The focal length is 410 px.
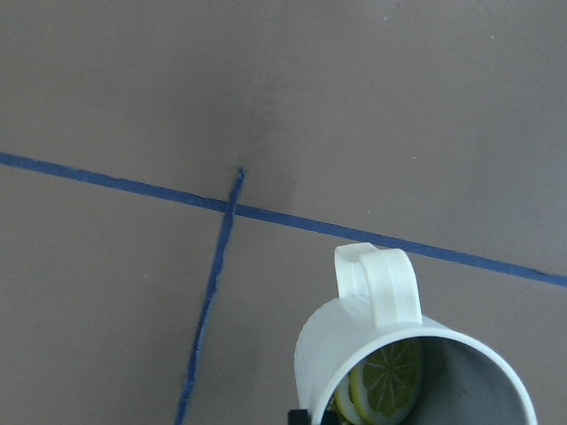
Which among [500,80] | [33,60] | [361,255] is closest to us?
[361,255]

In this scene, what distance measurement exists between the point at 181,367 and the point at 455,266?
0.872 ft

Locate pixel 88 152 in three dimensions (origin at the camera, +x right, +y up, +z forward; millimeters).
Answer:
(-164, 52, 346)

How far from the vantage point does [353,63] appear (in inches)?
13.90

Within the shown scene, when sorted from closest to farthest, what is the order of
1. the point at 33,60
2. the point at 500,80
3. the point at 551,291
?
the point at 33,60, the point at 500,80, the point at 551,291

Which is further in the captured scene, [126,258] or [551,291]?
[551,291]

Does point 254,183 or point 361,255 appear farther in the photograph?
point 254,183

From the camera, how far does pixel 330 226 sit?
367mm

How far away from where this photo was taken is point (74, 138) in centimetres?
34.4

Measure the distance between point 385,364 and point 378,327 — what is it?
0.054m

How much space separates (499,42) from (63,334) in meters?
0.459

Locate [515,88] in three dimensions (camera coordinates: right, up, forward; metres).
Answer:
(0.205, 0.113, 0.364)

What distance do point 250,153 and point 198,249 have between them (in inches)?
3.73

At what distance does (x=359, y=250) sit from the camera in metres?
0.215

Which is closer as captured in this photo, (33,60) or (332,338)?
(332,338)

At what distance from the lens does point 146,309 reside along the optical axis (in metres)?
0.364

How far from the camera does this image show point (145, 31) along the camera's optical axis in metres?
0.339

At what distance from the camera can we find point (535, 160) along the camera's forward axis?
0.373 meters

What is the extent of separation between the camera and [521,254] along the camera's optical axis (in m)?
0.381

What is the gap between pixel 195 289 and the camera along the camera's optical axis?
0.365m

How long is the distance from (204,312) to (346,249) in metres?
0.189

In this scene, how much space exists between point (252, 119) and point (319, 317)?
0.634 feet

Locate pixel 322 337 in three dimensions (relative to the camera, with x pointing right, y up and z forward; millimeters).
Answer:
(19, -60, 201)
